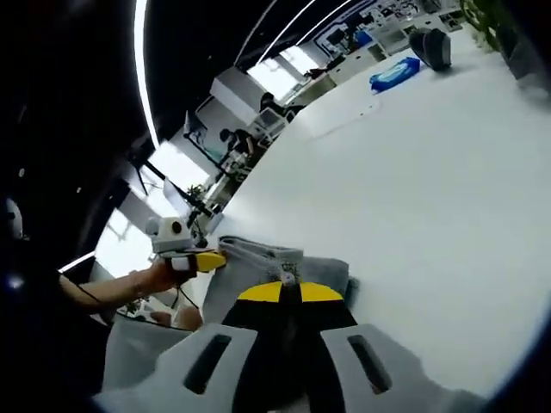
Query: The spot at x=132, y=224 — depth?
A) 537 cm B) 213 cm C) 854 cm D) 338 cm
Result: D
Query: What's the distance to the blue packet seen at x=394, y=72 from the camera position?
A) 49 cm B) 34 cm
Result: B
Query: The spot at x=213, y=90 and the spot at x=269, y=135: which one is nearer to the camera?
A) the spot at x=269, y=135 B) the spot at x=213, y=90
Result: A
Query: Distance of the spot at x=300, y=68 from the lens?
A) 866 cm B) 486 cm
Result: B
